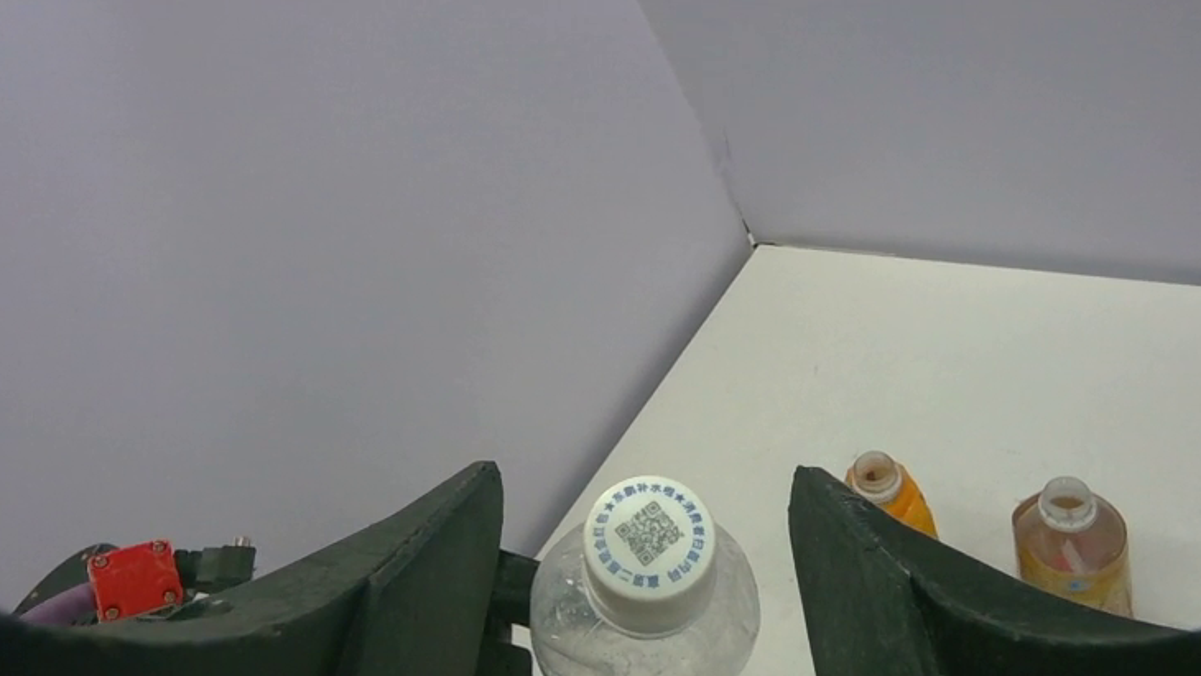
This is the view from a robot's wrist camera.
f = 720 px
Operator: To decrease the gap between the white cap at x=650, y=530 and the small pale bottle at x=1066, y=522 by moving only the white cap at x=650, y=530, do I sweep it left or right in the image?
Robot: right
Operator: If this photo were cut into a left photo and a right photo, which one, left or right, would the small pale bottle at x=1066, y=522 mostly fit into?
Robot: right
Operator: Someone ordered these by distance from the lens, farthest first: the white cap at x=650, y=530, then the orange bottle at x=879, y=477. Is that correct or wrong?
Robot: wrong
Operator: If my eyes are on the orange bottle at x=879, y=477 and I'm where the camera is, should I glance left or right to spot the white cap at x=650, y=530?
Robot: left
